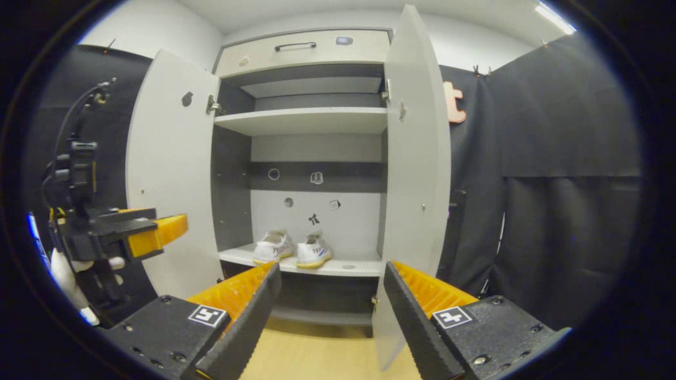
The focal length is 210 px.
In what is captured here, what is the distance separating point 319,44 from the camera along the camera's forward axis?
428mm

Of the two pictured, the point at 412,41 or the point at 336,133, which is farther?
the point at 336,133

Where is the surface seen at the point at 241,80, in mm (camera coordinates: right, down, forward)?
(-293, -378, 496)

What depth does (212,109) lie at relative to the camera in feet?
1.50

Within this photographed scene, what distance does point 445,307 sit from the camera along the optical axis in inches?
3.12

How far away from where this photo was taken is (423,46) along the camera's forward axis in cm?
18.0

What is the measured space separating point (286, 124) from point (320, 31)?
1.136ft

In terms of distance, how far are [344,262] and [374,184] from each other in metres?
0.32

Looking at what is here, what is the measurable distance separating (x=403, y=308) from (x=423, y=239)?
142 millimetres

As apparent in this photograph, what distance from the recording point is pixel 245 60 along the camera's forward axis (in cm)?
43.8

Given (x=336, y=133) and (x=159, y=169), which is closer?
(x=159, y=169)

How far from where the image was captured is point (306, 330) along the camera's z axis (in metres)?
0.56

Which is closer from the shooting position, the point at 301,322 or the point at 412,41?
the point at 412,41

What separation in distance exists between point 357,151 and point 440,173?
54.3 centimetres

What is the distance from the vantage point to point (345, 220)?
0.74 meters

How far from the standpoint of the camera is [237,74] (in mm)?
452

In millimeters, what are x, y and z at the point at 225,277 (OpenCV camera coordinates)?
(-351, 314, 527)

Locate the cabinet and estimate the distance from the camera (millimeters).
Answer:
(304, 44), 429 millimeters
